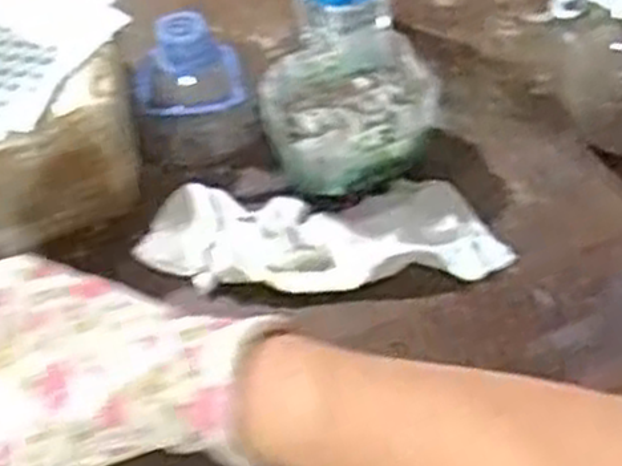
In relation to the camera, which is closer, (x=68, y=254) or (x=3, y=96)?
(x=3, y=96)

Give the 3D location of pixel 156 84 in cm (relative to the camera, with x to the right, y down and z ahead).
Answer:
(-10.1, -9.7, 66.7)

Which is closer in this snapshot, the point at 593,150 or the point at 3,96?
the point at 3,96

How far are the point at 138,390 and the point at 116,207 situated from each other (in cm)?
32.7

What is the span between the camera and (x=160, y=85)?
668mm

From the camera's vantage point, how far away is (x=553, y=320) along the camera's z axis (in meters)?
0.61

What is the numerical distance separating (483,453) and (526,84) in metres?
0.46

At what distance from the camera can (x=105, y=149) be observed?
61.2 centimetres

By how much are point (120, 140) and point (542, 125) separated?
0.935ft

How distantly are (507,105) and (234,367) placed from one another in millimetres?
439

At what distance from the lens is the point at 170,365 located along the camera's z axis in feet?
1.08

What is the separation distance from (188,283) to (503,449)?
351 millimetres

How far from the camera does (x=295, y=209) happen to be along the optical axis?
62.6 cm

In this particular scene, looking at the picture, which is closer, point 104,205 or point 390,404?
point 390,404

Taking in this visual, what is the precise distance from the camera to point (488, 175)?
0.68m

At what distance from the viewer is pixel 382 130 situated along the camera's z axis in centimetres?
62.6

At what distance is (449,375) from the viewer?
34.7 centimetres

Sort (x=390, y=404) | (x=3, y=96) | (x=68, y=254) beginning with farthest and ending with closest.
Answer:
(x=68, y=254)
(x=3, y=96)
(x=390, y=404)

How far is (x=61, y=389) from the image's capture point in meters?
0.33

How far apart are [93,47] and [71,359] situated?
1.088ft

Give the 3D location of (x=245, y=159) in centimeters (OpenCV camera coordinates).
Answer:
(-4.4, -4.9, 69.2)

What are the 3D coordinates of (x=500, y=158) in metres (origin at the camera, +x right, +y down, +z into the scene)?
(0.126, -0.050, 0.687)

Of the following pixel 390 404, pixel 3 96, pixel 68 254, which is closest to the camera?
pixel 390 404
